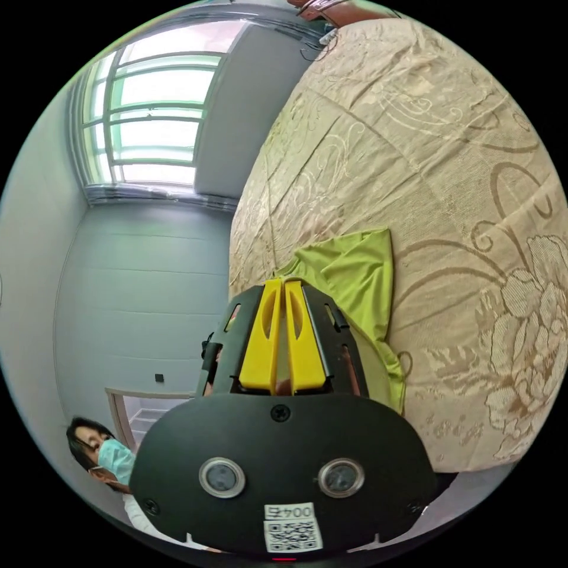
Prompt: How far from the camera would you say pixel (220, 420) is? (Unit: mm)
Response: 42 millimetres

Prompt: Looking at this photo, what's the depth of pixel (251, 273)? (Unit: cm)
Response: 101.9 centimetres

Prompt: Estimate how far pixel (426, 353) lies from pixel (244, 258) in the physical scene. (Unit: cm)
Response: 117.4 centimetres

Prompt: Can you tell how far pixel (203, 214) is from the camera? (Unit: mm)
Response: 2440 millimetres

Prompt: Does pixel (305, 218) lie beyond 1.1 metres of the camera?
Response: no

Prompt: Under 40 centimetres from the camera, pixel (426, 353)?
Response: yes

